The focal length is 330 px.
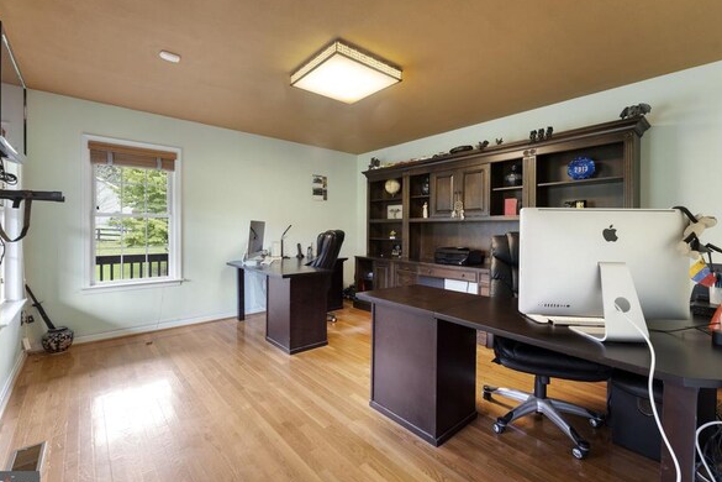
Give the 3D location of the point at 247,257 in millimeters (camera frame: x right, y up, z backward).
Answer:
(-1452, -206, -4104)

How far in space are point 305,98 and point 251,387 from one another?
106 inches

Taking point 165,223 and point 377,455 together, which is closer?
point 377,455

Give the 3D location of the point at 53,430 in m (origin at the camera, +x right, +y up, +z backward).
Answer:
(-1.85, -1.13, -1.91)

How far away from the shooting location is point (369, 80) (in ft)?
8.68

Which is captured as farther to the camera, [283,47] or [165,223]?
[165,223]

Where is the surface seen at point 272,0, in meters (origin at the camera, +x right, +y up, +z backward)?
(-0.52, 1.39, -1.84)

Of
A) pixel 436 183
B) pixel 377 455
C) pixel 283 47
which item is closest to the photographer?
pixel 377 455

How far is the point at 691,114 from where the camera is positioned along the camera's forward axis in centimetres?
272

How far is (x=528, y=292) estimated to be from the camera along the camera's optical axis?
143 centimetres

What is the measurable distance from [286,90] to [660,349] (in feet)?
10.3

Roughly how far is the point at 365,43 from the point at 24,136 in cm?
245

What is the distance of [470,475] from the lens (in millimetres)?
1676

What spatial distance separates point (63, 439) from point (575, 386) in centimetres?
350

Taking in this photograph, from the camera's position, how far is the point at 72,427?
76.9 inches

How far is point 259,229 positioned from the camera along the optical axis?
4184 mm

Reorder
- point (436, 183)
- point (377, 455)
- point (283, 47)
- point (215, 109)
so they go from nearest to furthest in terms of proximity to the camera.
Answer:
point (377, 455)
point (283, 47)
point (215, 109)
point (436, 183)

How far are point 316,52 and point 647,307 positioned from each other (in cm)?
244

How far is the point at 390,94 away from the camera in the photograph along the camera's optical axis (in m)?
3.20

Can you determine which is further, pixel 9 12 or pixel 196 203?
pixel 196 203

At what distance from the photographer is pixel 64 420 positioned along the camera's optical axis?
201 cm

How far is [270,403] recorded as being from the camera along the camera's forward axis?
229 centimetres

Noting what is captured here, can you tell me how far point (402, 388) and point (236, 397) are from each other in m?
1.23
